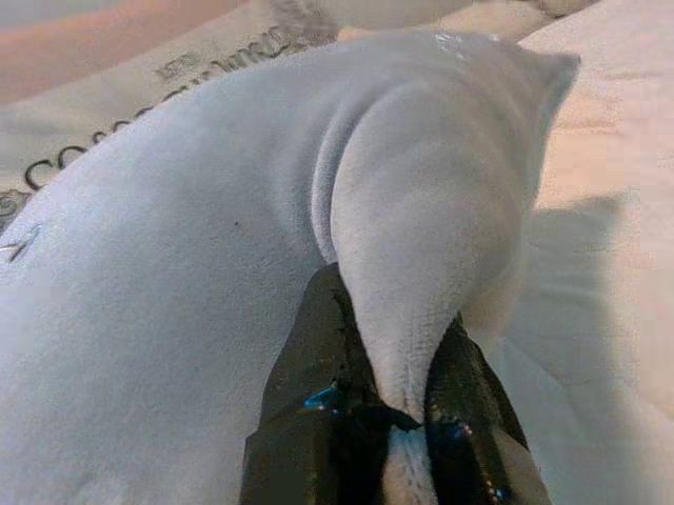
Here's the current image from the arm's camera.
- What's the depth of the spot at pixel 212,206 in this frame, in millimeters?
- 108mm
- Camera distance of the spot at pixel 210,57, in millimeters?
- 833mm
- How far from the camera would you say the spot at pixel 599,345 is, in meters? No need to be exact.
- 0.30m
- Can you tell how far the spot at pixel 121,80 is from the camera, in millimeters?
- 684mm
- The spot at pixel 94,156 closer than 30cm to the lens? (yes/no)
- yes
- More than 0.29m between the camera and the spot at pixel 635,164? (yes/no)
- yes
